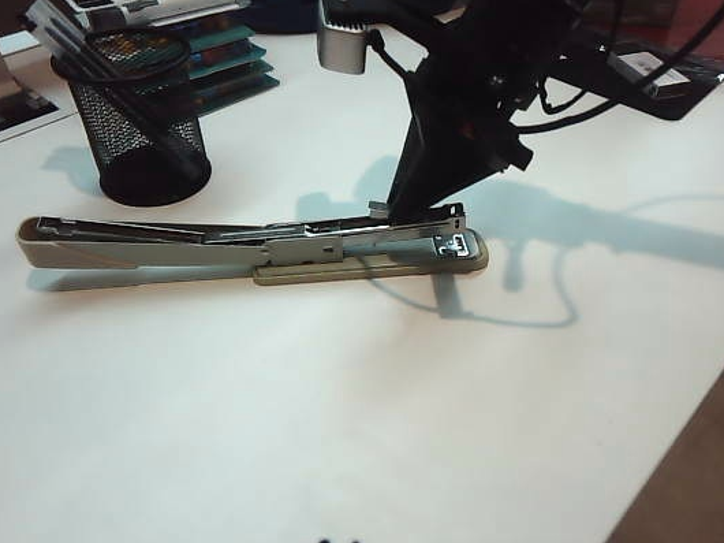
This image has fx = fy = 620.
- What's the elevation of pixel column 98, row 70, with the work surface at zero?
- 3.4 inches.
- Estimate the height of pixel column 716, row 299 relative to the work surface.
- 0.0 inches.
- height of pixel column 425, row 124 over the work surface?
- 4.4 inches.
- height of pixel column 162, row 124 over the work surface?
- 2.1 inches.
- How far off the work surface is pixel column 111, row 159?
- 1.2 inches.
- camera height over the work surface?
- 11.2 inches.
